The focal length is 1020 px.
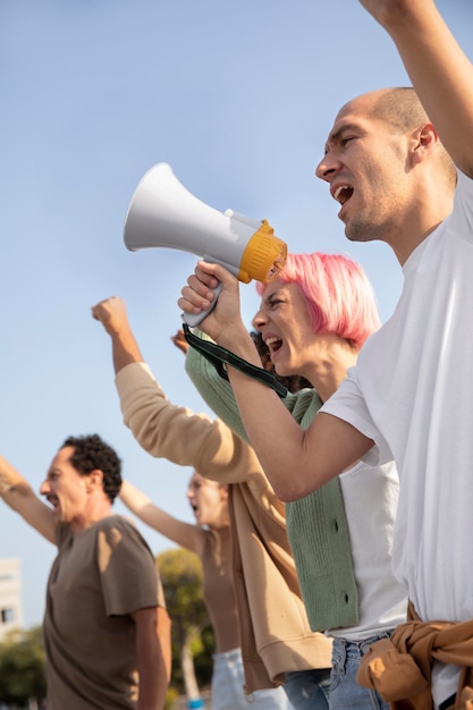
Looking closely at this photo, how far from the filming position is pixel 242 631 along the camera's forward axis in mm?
4250

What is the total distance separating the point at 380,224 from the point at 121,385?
90.0 inches

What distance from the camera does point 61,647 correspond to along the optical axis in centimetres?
552

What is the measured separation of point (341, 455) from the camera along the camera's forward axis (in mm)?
2480

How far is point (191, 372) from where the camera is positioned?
4195mm

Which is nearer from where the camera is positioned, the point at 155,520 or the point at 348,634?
the point at 348,634

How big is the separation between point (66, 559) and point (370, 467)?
307cm

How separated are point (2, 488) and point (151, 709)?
2119 millimetres

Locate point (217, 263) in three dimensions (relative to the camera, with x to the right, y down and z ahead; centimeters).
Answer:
(-5, -24, 267)

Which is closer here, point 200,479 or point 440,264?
point 440,264

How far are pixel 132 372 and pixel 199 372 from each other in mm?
602

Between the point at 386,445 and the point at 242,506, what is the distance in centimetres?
204

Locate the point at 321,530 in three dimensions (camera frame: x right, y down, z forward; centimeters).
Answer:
(28, 59, 341)

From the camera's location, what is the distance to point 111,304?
5.12 m

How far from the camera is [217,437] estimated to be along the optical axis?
4402mm

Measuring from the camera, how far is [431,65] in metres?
1.90

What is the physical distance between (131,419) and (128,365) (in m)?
0.32

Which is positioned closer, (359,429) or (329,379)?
(359,429)

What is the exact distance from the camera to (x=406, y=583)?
7.23 feet

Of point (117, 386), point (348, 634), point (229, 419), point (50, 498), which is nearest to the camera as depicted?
point (348, 634)

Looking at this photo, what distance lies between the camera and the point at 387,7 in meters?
1.90

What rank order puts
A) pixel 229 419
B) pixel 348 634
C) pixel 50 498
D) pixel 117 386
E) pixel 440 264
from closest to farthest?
pixel 440 264 → pixel 348 634 → pixel 229 419 → pixel 117 386 → pixel 50 498

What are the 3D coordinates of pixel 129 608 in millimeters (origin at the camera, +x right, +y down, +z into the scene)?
(-575, 1368, 5508)
